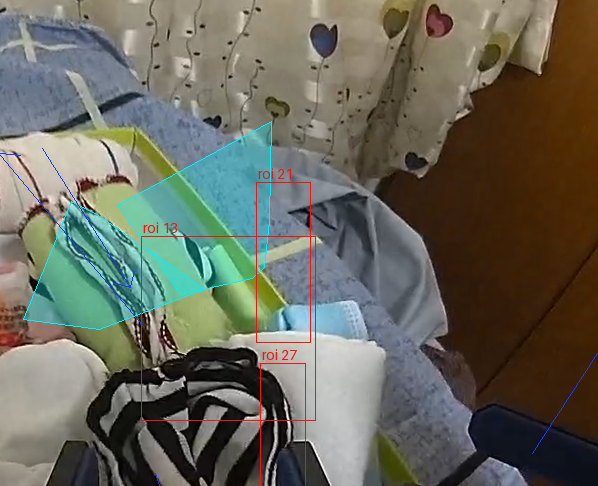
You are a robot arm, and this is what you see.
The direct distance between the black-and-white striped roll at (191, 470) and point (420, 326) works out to 62.4 cm.
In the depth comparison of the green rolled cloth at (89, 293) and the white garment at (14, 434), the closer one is the white garment.
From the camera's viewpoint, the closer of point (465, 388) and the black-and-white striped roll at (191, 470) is the black-and-white striped roll at (191, 470).
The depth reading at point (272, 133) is 81.3 cm.
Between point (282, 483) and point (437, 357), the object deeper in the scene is point (437, 357).
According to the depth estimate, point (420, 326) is 71.7 cm from the camera.
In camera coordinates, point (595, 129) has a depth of 77.1 cm.
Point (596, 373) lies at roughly 82.7 cm from the camera.
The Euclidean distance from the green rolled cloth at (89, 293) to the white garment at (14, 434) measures 6.4 cm.
